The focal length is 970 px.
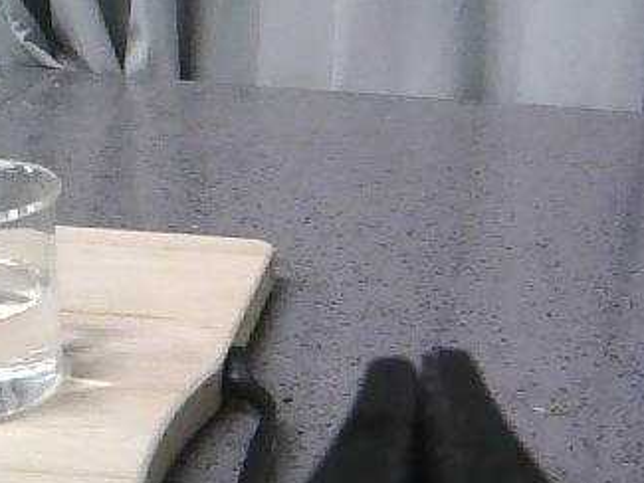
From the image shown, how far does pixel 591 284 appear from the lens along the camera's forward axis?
413 mm

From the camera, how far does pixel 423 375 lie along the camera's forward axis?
0.109 m

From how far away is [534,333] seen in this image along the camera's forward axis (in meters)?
0.372

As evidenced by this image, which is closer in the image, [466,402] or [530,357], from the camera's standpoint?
[466,402]

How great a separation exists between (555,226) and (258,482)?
24.8 centimetres

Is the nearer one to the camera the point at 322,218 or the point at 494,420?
the point at 494,420

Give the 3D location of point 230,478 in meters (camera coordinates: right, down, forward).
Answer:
(-0.025, 0.067, 0.291)

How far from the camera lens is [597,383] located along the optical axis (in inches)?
13.39

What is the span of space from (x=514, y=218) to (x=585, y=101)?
250 millimetres

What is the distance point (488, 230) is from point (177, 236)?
0.501ft

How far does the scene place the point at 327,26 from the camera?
707 millimetres

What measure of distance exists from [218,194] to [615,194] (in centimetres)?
21.4

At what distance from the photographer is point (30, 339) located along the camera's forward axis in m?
0.285

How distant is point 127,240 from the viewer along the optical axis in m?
0.403

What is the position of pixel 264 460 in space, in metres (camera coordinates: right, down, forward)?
(-0.016, 0.061, 0.284)

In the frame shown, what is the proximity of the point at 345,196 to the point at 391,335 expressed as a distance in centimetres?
15.1

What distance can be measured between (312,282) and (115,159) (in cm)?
18.8

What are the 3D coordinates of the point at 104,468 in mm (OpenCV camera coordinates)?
(-55, 58, 265)

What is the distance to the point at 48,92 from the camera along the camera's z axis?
0.676 meters

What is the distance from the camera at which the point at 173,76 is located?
2.388ft

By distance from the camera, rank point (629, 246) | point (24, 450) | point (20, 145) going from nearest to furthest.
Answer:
1. point (24, 450)
2. point (629, 246)
3. point (20, 145)

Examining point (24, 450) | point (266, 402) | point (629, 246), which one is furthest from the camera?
point (629, 246)

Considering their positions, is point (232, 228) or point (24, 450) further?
point (232, 228)
